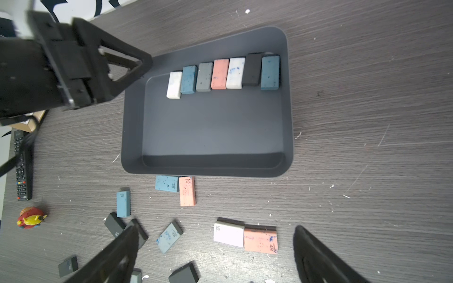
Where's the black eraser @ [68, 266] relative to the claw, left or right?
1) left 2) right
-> 1
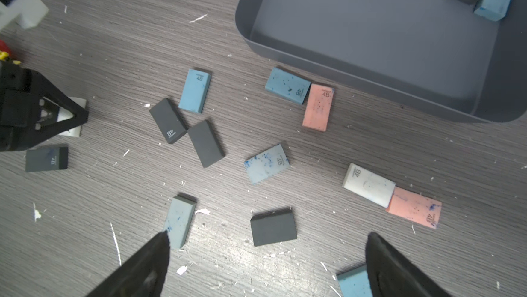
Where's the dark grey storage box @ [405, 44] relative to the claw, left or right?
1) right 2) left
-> 1
